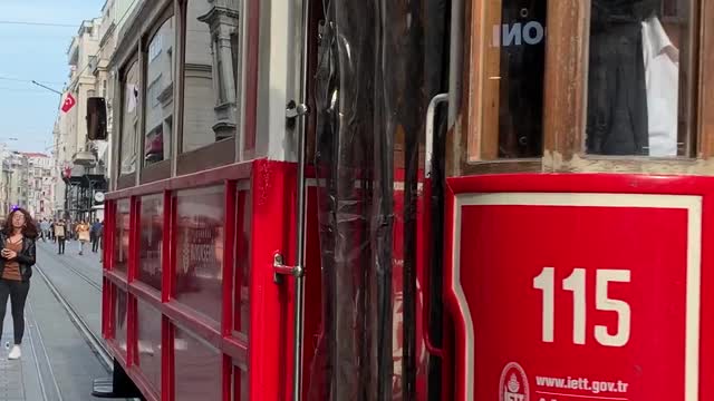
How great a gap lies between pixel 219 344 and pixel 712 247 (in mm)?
1873

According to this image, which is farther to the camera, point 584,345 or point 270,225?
point 270,225

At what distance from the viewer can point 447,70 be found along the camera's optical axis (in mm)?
2162

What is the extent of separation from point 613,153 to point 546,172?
149 millimetres

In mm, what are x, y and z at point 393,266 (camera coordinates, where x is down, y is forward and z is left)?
(178, 2275, -97)

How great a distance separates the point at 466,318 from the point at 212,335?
1.48 m

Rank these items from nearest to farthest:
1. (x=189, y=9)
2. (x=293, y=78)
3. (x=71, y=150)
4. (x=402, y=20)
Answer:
(x=402, y=20), (x=293, y=78), (x=189, y=9), (x=71, y=150)

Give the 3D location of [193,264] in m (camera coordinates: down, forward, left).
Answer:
(0.27, 3.63, 0.70)

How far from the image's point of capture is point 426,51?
2.20 meters

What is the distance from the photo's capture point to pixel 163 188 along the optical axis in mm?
4133

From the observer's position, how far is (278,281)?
2688mm

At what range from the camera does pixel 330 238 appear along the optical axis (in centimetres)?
252

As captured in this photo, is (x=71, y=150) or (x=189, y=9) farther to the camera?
(x=71, y=150)

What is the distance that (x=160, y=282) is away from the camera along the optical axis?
14.1ft

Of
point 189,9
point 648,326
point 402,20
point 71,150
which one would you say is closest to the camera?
point 648,326

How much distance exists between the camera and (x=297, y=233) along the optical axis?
260cm

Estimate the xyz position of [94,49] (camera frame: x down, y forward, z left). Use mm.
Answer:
(-12410, 69812, 21569)

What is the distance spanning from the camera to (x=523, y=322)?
1.79 metres

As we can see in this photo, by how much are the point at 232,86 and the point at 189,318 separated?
40.8 inches

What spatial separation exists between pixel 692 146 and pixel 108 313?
5.47m

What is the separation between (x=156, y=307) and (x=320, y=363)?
6.23 feet

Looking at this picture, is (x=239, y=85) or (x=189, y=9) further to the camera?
(x=189, y=9)

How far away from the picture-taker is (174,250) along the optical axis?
396cm
